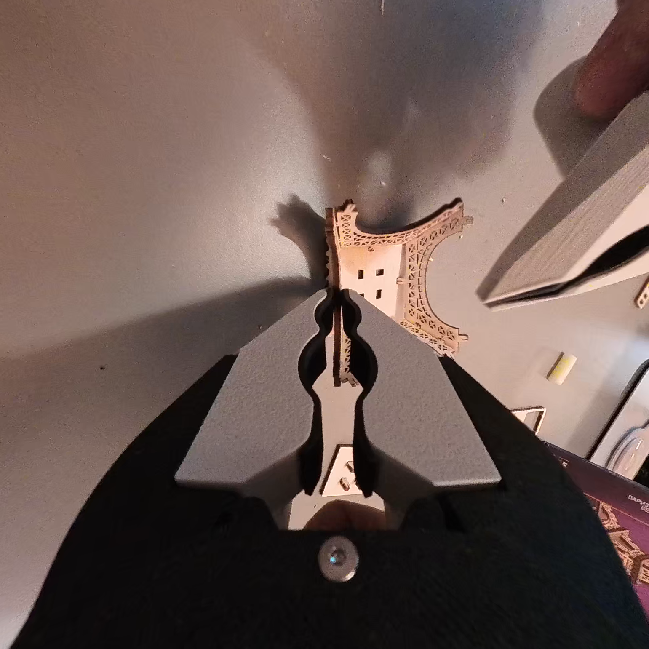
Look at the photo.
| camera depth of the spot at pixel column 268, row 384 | 8.6 centimeters |
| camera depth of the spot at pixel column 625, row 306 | 29.4 centimeters |
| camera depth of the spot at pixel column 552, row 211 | 9.0 centimeters |
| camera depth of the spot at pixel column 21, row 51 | 9.4 centimeters |
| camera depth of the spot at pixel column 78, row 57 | 9.9 centimeters |
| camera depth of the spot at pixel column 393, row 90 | 14.2 centimeters |
